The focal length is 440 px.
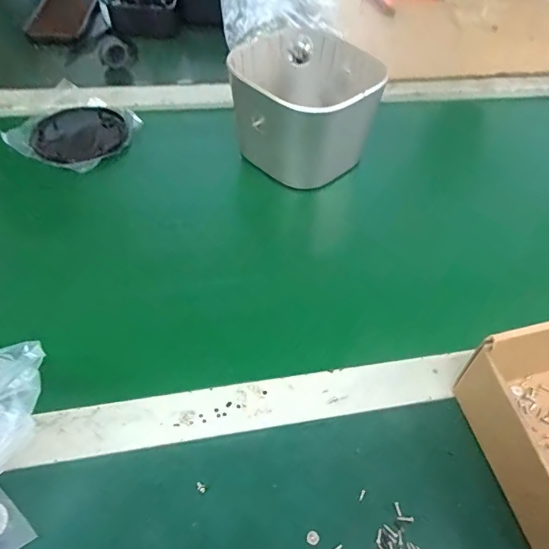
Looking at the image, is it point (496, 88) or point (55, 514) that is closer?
point (55, 514)

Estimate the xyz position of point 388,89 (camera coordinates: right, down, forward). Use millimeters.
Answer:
(157, -245, 641)

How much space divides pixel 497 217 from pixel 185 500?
0.67 metres

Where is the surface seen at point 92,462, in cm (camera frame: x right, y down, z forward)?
(-12.6, 13.1, 29.9)

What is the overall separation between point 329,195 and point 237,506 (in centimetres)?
51.5

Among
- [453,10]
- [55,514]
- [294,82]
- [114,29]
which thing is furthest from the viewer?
[453,10]

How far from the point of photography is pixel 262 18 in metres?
0.67

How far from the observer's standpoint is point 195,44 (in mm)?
759

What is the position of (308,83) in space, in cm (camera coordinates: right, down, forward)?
(4.3, -22.1, 56.7)

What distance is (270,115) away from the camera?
469 mm

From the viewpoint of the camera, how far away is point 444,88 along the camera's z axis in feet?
2.12

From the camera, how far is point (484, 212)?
739 millimetres

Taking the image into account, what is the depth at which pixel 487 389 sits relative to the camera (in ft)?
1.02

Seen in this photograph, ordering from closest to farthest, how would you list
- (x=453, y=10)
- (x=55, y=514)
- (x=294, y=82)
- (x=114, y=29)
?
(x=55, y=514)
(x=294, y=82)
(x=114, y=29)
(x=453, y=10)

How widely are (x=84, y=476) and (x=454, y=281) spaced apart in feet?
2.17

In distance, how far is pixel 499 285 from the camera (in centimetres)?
74.7

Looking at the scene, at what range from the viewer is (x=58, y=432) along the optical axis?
0.31 m

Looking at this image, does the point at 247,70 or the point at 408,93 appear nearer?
the point at 247,70

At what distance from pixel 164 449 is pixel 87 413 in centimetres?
6.5

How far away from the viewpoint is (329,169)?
0.51 m

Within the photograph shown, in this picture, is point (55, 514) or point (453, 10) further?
point (453, 10)

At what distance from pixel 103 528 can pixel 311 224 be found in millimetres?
542

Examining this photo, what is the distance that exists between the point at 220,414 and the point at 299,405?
0.196ft
